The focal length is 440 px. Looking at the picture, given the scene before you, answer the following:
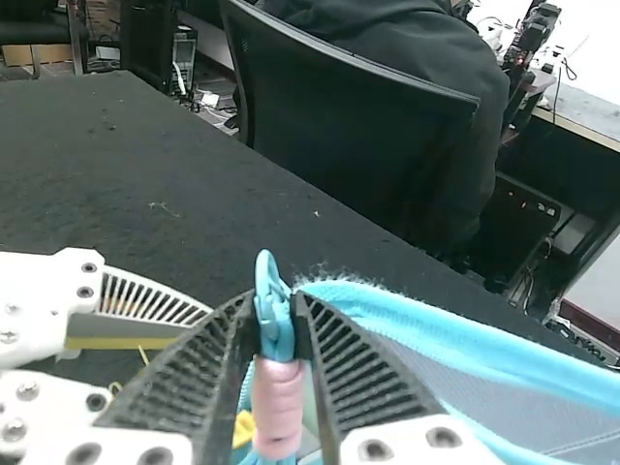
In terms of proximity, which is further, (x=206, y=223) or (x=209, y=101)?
(x=209, y=101)

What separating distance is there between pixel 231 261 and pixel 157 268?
2.46 inches

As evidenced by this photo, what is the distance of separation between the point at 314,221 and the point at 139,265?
0.593 feet

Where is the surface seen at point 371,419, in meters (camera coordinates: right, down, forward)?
(0.010, 0.035, 0.082)

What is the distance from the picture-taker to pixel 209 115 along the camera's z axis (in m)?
1.972

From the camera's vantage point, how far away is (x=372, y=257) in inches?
17.50

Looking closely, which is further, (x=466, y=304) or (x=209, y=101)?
(x=209, y=101)

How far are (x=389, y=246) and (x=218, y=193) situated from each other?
0.189 metres

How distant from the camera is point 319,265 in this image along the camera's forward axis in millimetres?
416

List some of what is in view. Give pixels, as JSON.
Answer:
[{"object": "dark chair", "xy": [350, 127]}]

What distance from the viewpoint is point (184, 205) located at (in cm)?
42.8

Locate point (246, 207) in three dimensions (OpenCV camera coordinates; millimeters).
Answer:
(-72, -26, 449)

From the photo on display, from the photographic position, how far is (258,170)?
1.652 feet

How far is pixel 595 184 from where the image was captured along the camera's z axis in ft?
3.956

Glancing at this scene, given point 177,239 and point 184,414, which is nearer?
point 184,414

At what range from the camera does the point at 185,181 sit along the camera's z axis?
0.455 meters

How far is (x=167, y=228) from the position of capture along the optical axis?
1.315 feet

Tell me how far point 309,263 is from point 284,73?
0.285 metres
